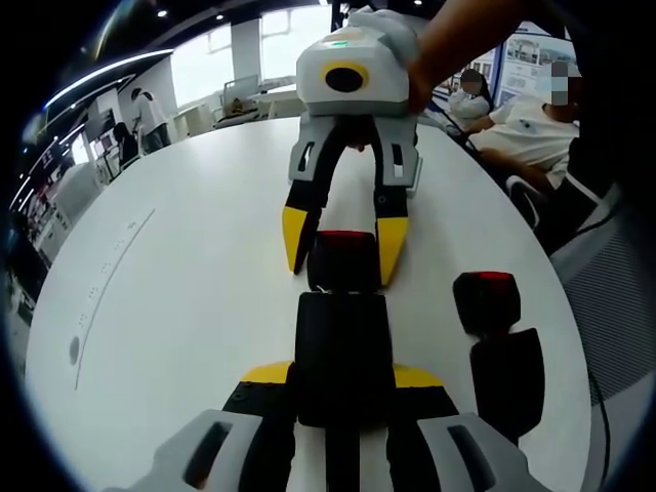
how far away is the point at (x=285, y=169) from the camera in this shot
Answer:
Looks like 28.8 centimeters.
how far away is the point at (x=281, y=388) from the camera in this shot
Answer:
Looks like 7.9 centimeters.
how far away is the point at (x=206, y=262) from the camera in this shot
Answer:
Looks like 17.8 centimeters.
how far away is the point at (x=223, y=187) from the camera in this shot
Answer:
Looks like 26.5 centimeters.
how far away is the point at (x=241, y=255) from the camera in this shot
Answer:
Looks like 18.3 centimeters.
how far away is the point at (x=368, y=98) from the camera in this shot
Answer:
Looks like 11.6 centimeters.
